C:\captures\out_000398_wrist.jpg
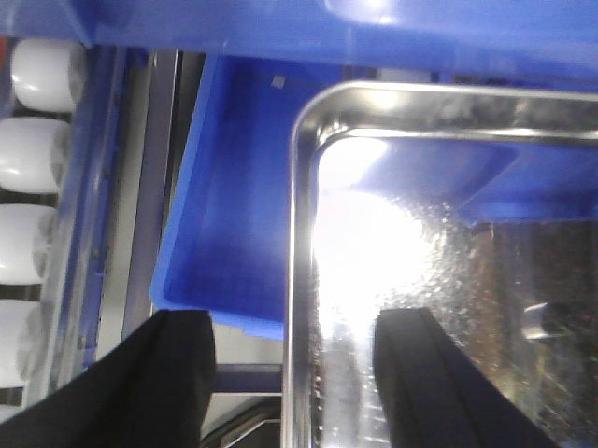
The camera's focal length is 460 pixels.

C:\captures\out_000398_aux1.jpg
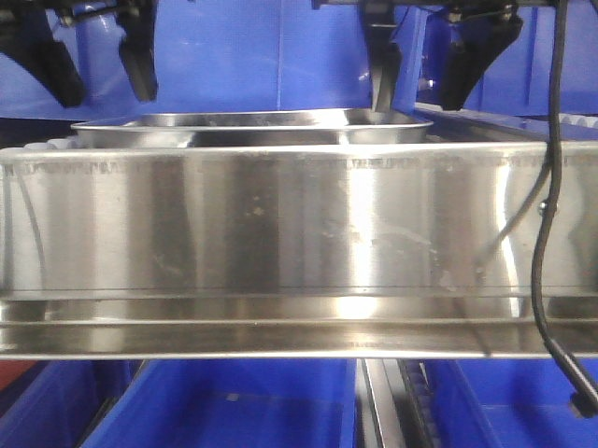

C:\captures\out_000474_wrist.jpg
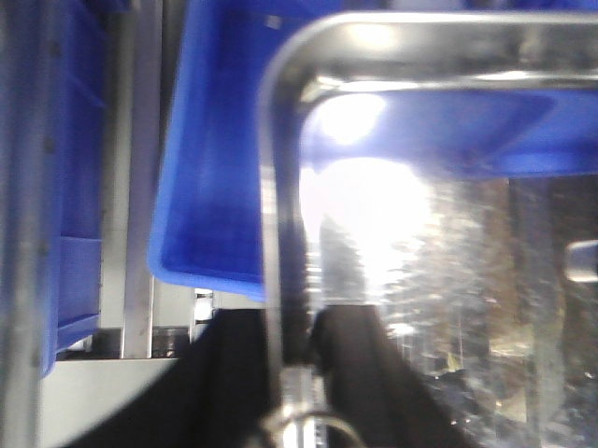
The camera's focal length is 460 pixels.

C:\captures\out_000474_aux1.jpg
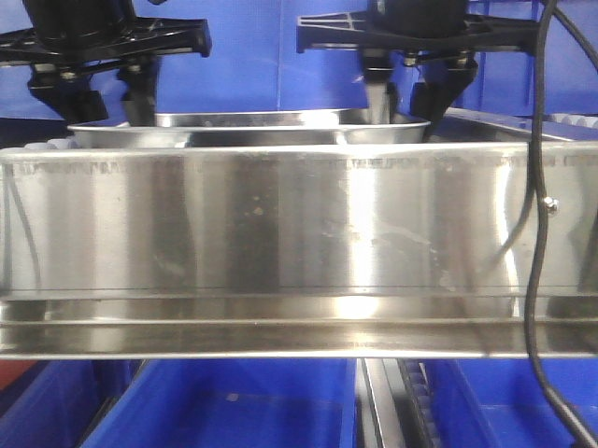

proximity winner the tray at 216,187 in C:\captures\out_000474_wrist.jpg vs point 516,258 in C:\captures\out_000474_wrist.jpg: point 516,258 in C:\captures\out_000474_wrist.jpg
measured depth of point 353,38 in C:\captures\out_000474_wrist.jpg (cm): 13
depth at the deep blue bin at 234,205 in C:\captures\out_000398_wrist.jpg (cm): 71
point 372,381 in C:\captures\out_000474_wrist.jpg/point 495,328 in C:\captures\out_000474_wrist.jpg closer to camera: point 372,381 in C:\captures\out_000474_wrist.jpg
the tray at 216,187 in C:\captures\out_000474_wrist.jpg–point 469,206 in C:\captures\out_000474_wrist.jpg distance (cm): 48
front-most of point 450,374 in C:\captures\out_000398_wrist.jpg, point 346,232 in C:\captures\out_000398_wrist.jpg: point 450,374 in C:\captures\out_000398_wrist.jpg
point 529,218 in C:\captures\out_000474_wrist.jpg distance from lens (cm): 19
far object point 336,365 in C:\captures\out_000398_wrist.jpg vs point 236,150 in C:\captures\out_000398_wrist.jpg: point 236,150 in C:\captures\out_000398_wrist.jpg
